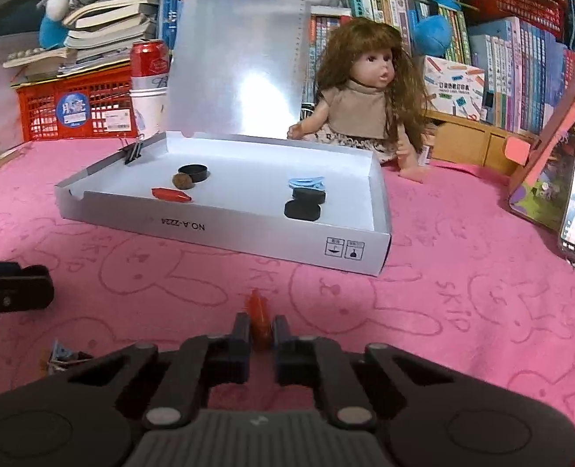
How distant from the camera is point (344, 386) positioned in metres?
0.067

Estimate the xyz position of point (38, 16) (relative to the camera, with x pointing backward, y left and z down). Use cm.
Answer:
(-52.0, 63.2, -58.6)

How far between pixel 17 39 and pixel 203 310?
0.850 metres

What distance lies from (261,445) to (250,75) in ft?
1.728

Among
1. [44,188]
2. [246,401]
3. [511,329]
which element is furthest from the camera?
[44,188]

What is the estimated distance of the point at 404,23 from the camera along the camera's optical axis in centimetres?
48.1

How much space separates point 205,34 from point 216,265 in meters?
0.445

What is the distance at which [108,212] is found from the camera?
24.9cm

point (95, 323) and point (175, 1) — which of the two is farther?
point (175, 1)

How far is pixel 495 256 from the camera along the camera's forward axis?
0.271 meters

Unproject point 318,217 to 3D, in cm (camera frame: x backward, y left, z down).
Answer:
(-29.7, -2.8, -1.5)

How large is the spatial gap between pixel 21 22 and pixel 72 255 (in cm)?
78.1

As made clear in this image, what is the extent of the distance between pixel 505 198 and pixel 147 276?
19.20 inches

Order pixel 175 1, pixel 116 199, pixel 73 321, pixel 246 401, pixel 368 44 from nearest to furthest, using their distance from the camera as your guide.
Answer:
pixel 246 401 < pixel 73 321 < pixel 116 199 < pixel 368 44 < pixel 175 1

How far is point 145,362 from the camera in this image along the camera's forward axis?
73 millimetres

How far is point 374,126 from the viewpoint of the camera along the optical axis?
0.450 m

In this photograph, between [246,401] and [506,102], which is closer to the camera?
[246,401]

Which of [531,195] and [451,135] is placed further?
[451,135]

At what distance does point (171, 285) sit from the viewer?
0.202 meters

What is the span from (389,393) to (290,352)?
34 millimetres

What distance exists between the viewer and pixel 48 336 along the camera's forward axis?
0.149 m

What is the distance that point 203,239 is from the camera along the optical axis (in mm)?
241

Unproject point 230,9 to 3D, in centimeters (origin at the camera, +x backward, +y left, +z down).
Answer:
(-46.0, 8.9, -38.4)
